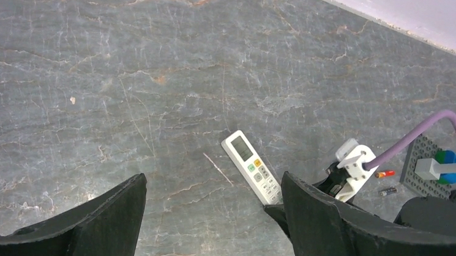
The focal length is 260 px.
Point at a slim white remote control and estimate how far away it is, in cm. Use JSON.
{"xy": [235, 145], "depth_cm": 41.2}
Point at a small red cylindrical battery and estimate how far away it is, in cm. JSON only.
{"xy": [385, 173], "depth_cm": 51.6}
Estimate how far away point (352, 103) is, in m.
0.53
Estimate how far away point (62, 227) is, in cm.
7.6
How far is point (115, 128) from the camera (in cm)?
37.6
